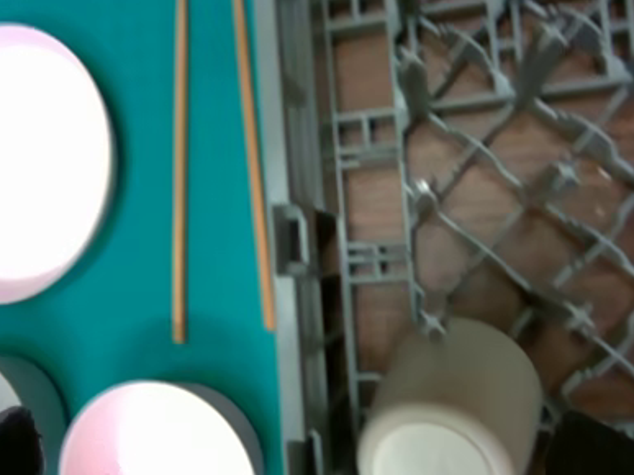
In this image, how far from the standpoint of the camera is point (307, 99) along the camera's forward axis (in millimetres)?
254

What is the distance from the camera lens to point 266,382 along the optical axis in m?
0.31

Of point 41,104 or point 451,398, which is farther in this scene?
point 41,104

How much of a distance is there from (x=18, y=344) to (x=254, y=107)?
0.23 meters

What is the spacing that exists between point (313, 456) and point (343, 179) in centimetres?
14.8

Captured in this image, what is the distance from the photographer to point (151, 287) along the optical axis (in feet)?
1.09

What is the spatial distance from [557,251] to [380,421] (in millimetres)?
144

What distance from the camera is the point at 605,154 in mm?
263

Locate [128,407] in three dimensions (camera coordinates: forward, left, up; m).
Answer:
(0.300, 0.109, -0.098)

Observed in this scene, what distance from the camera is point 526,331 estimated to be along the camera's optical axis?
27.9 cm

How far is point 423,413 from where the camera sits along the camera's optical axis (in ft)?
0.61

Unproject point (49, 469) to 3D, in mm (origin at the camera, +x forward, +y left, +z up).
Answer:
(322, 168, -146)

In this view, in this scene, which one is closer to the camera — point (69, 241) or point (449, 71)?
point (449, 71)

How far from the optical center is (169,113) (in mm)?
334

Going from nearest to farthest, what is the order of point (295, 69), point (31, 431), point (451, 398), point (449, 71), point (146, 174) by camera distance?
point (31, 431), point (451, 398), point (295, 69), point (449, 71), point (146, 174)

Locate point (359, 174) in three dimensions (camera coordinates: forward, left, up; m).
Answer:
(0.302, -0.024, 0.035)

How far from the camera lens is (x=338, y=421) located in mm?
266

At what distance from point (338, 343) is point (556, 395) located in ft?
0.37

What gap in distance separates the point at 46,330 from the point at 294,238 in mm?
228

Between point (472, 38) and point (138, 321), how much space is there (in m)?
0.26

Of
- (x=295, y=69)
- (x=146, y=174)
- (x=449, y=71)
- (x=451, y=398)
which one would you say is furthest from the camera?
(x=146, y=174)

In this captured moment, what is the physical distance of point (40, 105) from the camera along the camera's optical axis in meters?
0.35
